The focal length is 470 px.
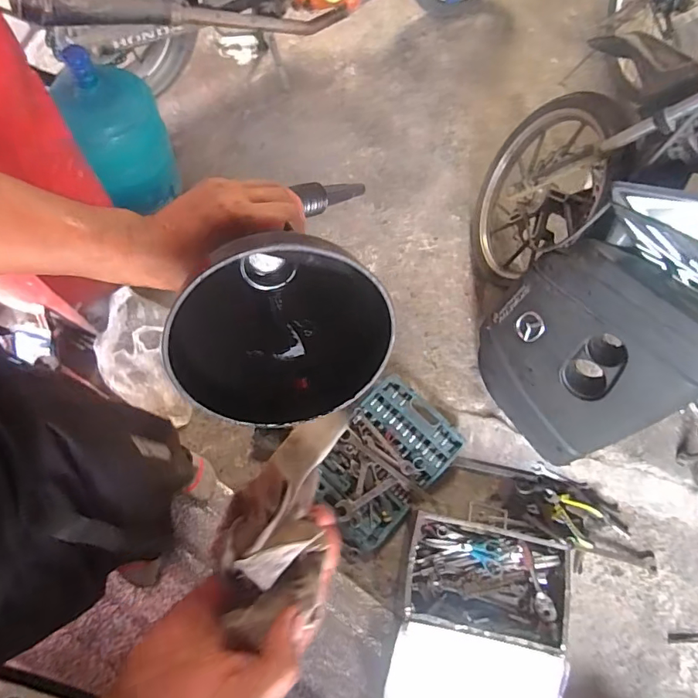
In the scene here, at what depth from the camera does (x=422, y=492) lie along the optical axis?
1.26m

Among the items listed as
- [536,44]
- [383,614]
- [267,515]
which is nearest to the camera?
[267,515]

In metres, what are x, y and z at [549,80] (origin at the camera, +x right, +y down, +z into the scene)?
(0.733, -0.987, 1.707)

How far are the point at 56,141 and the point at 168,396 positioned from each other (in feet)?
2.23

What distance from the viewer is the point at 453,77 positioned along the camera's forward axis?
171.8 cm

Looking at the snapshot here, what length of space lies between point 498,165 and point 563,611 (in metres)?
1.20

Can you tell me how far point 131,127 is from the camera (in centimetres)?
107.7

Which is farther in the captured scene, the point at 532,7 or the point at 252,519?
the point at 532,7

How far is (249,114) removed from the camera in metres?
1.52

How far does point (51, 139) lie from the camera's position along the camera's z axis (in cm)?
82.5

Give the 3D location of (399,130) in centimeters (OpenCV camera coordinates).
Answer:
(17.2, -75.6, 159.5)

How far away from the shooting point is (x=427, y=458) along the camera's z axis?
1.27m

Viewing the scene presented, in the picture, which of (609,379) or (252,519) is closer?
(252,519)

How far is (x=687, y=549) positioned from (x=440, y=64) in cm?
176.1

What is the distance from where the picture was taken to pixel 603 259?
97.6 centimetres

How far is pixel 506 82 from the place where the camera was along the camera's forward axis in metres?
1.73

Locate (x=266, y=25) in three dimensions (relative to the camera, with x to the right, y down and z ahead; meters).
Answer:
(-0.237, -0.925, 1.300)

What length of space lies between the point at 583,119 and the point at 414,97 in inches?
27.51

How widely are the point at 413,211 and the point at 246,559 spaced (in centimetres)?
138.7

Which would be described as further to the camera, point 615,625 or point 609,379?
point 615,625

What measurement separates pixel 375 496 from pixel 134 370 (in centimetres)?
73.5

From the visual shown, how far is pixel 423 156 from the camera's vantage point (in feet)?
5.18

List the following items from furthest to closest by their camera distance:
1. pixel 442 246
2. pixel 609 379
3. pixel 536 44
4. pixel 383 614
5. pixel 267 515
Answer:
pixel 536 44 > pixel 442 246 > pixel 383 614 > pixel 609 379 > pixel 267 515
